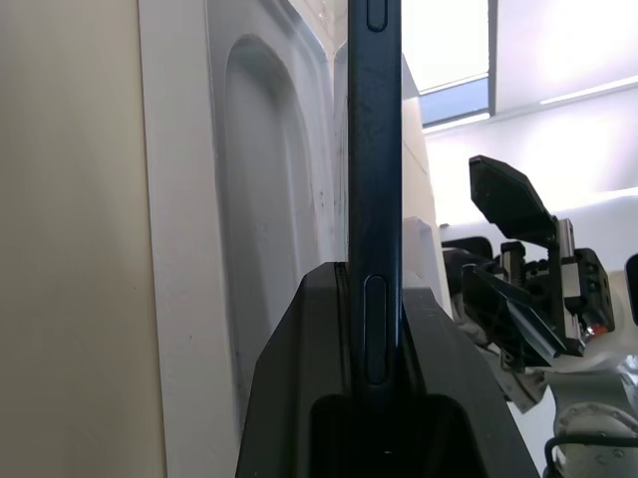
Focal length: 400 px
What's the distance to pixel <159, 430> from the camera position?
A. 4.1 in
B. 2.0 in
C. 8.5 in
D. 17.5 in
A
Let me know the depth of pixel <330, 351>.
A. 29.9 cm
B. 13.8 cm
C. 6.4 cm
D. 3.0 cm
C
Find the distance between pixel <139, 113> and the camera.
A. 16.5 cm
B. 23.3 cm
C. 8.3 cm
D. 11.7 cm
D
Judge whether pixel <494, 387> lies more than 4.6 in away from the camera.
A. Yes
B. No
B
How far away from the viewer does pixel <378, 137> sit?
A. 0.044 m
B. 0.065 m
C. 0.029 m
B
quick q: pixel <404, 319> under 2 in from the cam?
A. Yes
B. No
B
